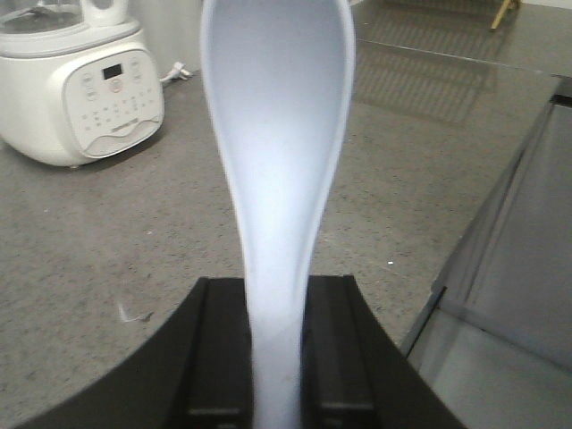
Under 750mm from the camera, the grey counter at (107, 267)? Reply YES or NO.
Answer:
YES
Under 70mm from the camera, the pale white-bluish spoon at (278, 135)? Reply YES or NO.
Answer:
NO
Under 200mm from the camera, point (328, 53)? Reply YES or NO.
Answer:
YES
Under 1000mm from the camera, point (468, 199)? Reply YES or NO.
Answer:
YES
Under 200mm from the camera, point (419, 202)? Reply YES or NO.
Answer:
NO
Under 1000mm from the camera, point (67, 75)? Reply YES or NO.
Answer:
YES
